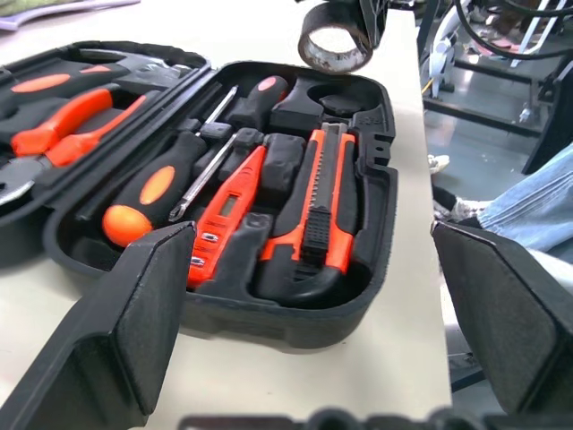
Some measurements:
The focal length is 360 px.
[INFO] distance camera to pixel (x=376, y=114) (millimeters): 253
[INFO] range pixel (x=310, y=390) to pixel (x=298, y=270) (millimeters): 46
[INFO] farthest of pixel (x=259, y=246) and pixel (x=329, y=383): pixel (x=259, y=246)
[INFO] pixel (x=298, y=270) z-depth (millimeters): 151
[INFO] pixel (x=357, y=141) vs pixel (x=310, y=390) nearer camera: pixel (x=310, y=390)
[INFO] pixel (x=264, y=302) depth (millimeters): 131
[INFO] distance between pixel (x=329, y=383) and pixel (x=357, y=141) (millimeters): 152
